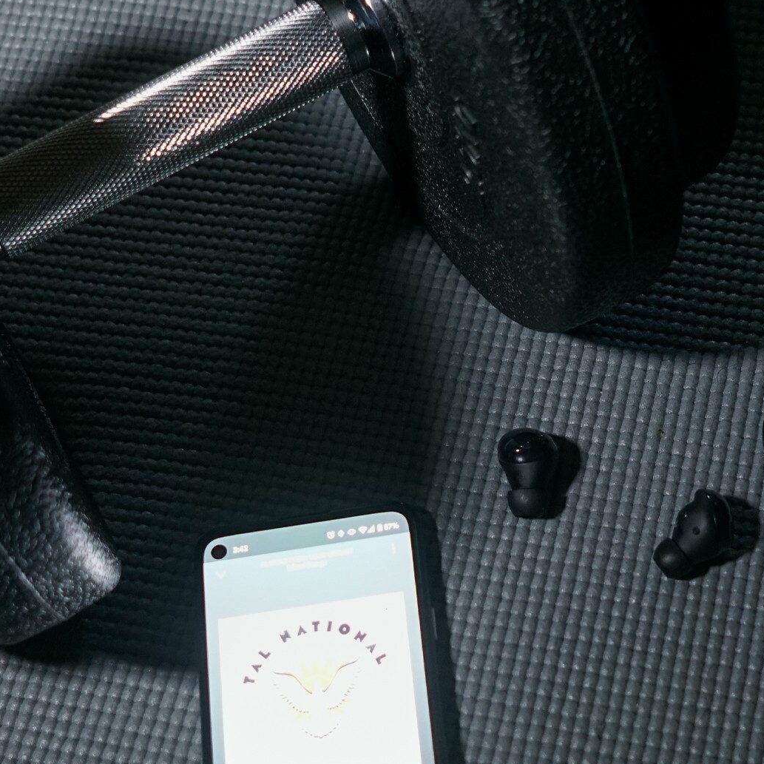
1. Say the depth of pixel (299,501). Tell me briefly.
488 mm or so.
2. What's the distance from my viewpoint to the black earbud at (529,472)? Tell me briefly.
Roughly 468 mm from the viewpoint.
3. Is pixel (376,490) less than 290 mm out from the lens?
nope
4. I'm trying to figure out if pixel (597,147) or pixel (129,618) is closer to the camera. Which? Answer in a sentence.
I'd say pixel (597,147).
